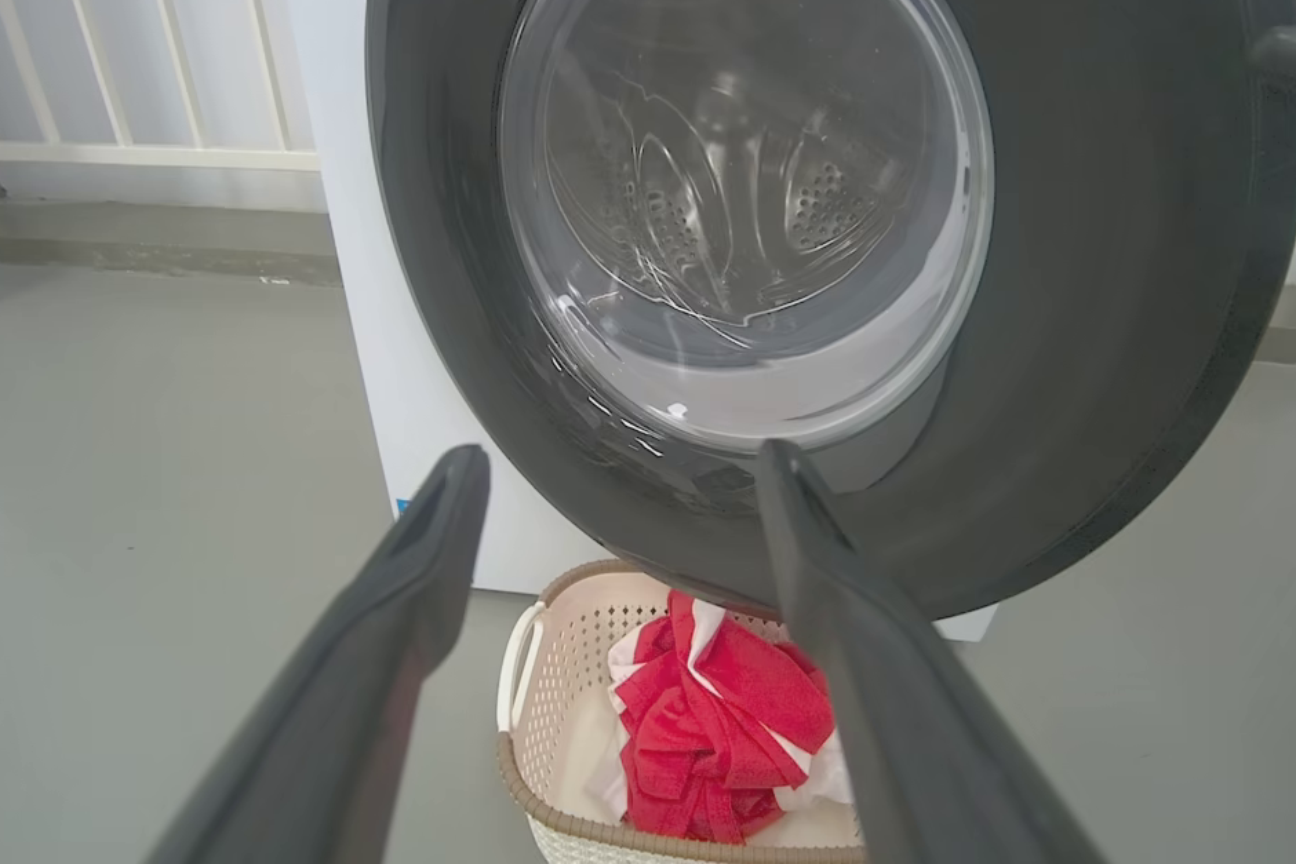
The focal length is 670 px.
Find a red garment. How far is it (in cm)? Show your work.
Location: (705, 758)
Edges: (617, 690), (805, 779)
Apparent size = sqrt((805 - 617)**2 + (779 - 690)**2) = 208 px
True size ~ 15.7 cm
Distance = focal length * true size / apparent size = 670 * 15.7 / 208 = 50.6 cm
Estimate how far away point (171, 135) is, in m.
1.421
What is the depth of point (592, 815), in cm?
52.5
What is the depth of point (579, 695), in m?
0.584
